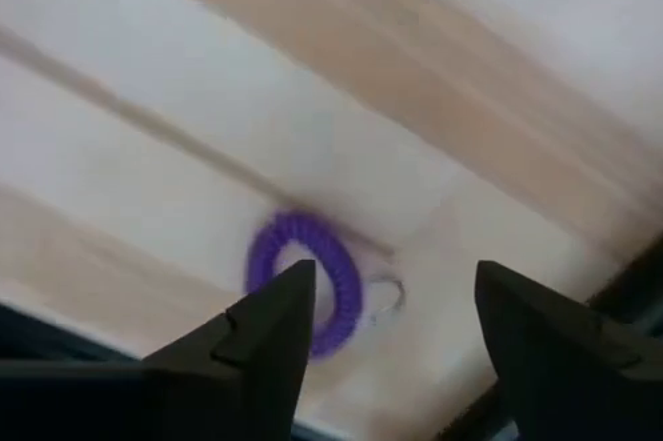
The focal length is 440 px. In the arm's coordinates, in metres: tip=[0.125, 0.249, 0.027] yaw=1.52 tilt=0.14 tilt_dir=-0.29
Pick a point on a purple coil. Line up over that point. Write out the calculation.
Purple coil: at (296, 227)
Where the gripper would land: (390, 200)
Offset right in the image: about -0.032 m
Offset up in the image: about -0.009 m
Image right, in the arm's axes = (cos(yaw), sin(yaw)) = (cos(1.52), sin(1.52)) = (0.051, 0.999)
Image up, in the arm's axes = (-sin(yaw), cos(yaw)) = (-0.999, 0.051)
Move = offset right * image right + offset up * image up = -0.032 * (0.051, 0.999) + (-0.009) * (-0.999, 0.051) = (0.007, -0.032) m
Goal = tip + move = (0.125, 0.249) + (0.007, -0.032) = (0.132, 0.217) m
Distance to move = sqrt(0.007^2 + (-0.032)^2) = 0.033 m
Lined up to begin with (within 0.02 m)? 0.033 >= 0.02, so no
